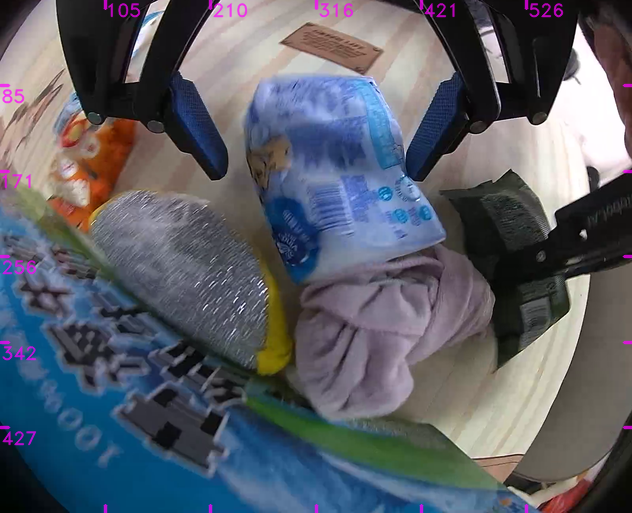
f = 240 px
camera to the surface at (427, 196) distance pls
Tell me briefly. Maybe 13.5 centimeters.
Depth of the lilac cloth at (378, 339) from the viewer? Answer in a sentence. Its depth is about 9.1 centimeters.
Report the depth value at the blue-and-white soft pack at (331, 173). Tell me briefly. Around 9.1 centimeters.
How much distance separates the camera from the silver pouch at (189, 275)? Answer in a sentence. It's roughly 11.1 centimeters from the lens.
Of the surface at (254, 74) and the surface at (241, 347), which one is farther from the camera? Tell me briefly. The surface at (254, 74).
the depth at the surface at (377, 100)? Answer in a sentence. I'd say 9.8 centimeters.
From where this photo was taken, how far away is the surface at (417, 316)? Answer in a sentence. It's roughly 9.0 centimeters from the lens.
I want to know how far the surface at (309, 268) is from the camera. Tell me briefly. Approximately 9.3 centimeters.
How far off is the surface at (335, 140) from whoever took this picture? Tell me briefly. Somewhere near 9.1 centimeters.
